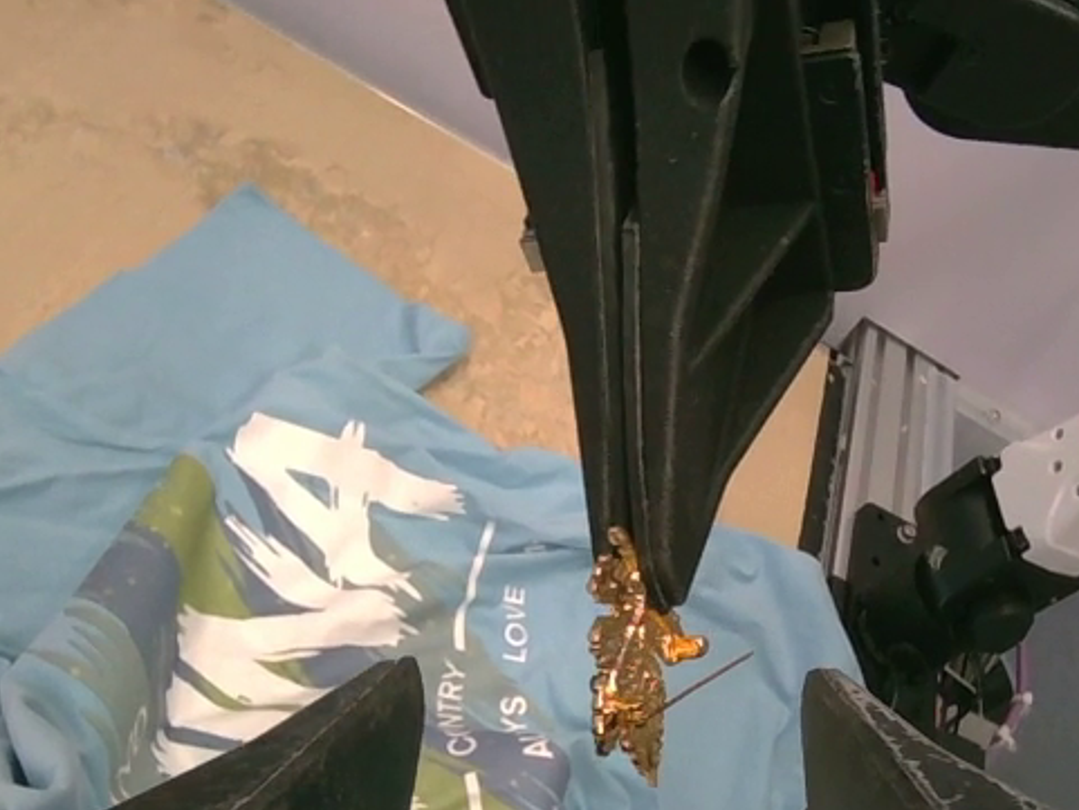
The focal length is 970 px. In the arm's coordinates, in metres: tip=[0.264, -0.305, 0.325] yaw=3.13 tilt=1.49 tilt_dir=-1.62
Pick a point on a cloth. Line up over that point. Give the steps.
Cloth: pixel (187, 519)
Going straight down, the gripper lands at: (610, 682)
Error right in the image ≈ -0.094 m
Error up in the image ≈ 0.184 m
Image right, in the arm's axes = (cos(yaw), sin(yaw)) = (cos(3.13), sin(3.13)) = (-1.000, 0.012)
Image up, in the arm's axes = (-sin(yaw), cos(yaw)) = (-0.012, -1.000)
Move = error right * image right + error up * image up = -0.094 * (-1.000, 0.012) + 0.184 * (-0.012, -1.000) = (0.092, -0.185) m
Goal = tip + move = (0.264, -0.305) + (0.092, -0.185) = (0.356, -0.490) m
Distance to move = sqrt(0.092^2 + (-0.185)^2) = 0.207 m
Lined up already (within 0.02 m)? 0.207 >= 0.02, so no
